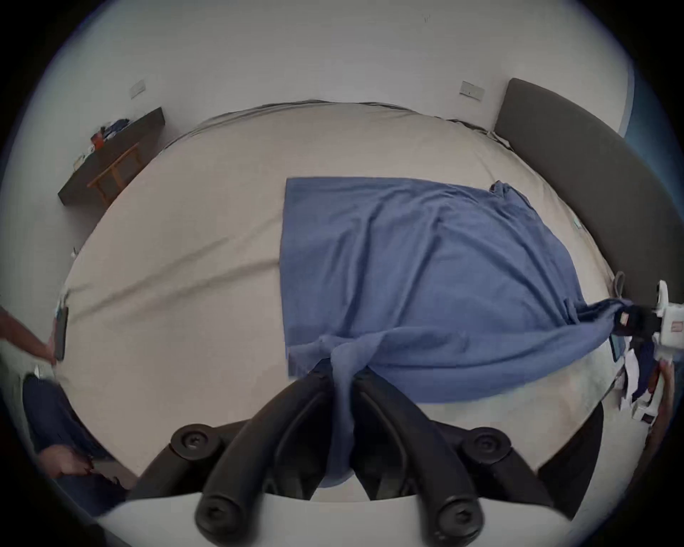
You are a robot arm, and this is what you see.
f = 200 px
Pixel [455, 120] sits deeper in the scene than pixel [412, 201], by 22.9 in.
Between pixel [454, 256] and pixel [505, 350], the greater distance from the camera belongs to pixel [454, 256].
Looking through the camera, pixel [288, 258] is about 10.5 in away.
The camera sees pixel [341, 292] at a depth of 9.4 in.
